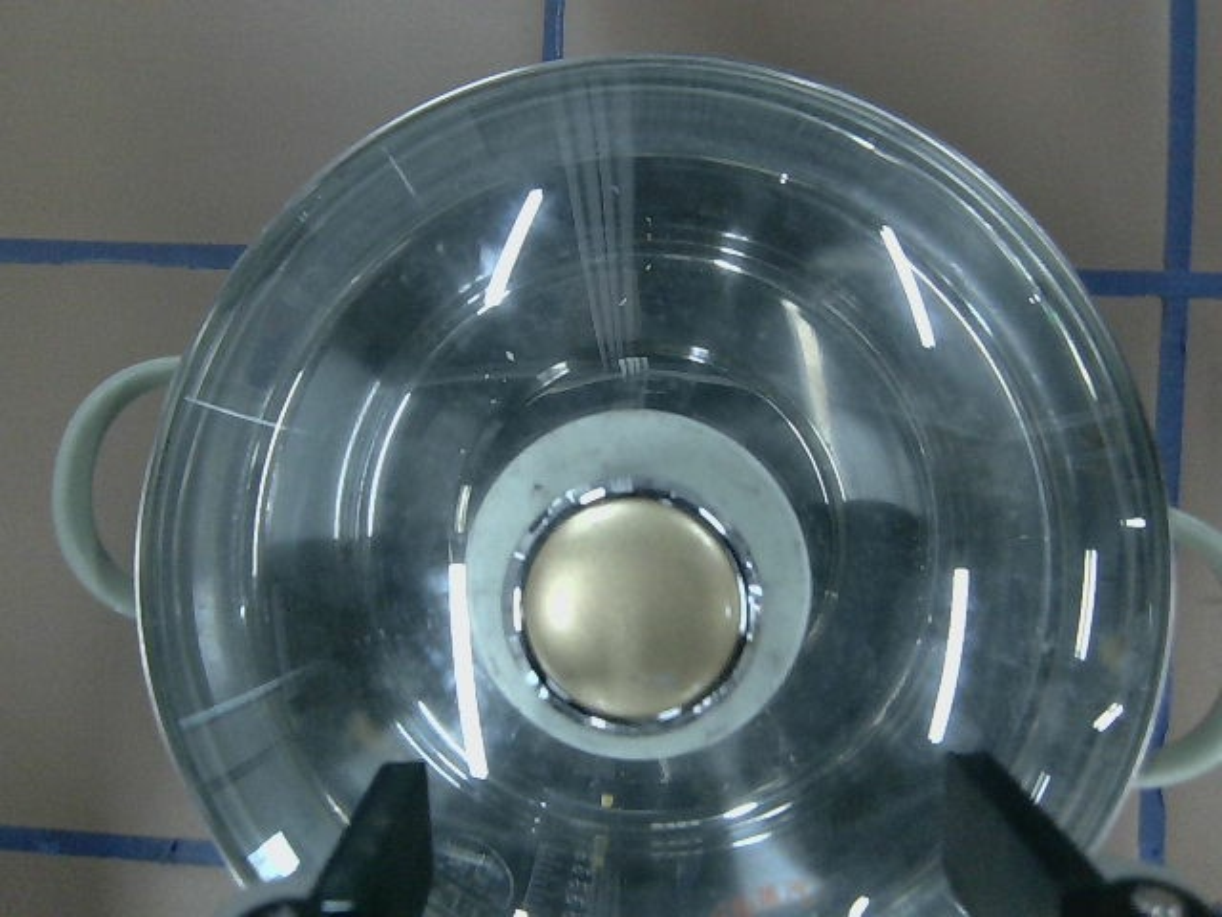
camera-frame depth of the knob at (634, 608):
142 millimetres.
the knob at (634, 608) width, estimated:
37 millimetres.
